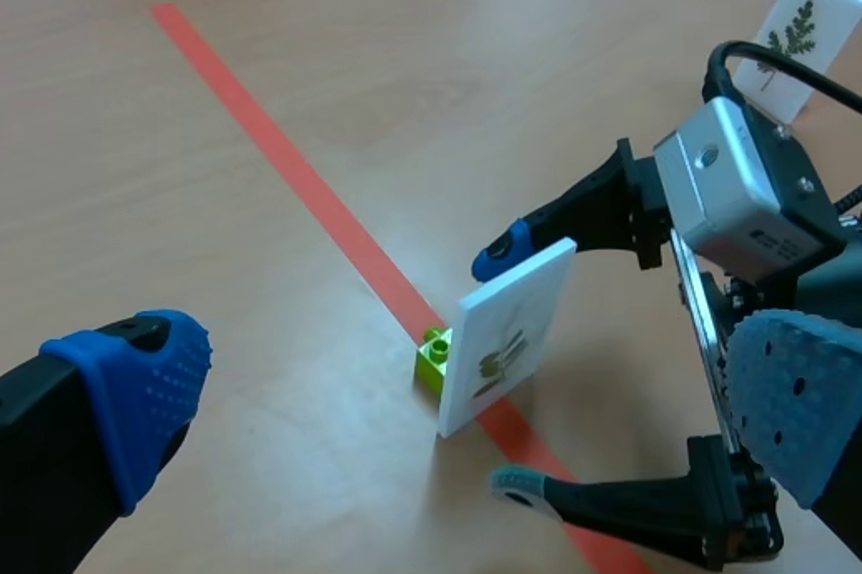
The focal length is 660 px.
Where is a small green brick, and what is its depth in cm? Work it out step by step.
Position in the image: (431, 358)
Opposite edges: (426, 387), (437, 328)
Apparent span = √((437 − 426)² + (387 − 328)²) = 60 px
Physical span ≈ 2.8 cm
Distance from the camera = focal length × physical span ÷ apparent span = 660 × 2.8 ÷ 60 = 30.8 cm
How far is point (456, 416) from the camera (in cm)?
28.8
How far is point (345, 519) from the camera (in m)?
0.27
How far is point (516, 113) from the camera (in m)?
0.43
